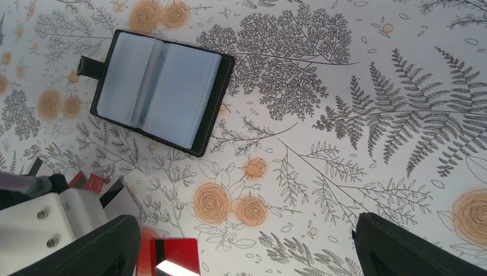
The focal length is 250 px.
**Question:** From the viewpoint of someone looking out from the camera, is the card holder seen at column 163, row 77 on their right or left?
**Answer:** left

**Question:** If you stood in front of the camera looking at it, would the black cover seen at column 92, row 68 be on your left?
**Answer:** no

**Question:** Which way does the black cover seen at column 92, row 68 travel if it's shoved inward, toward the photo's middle, right or left?
**Answer:** right

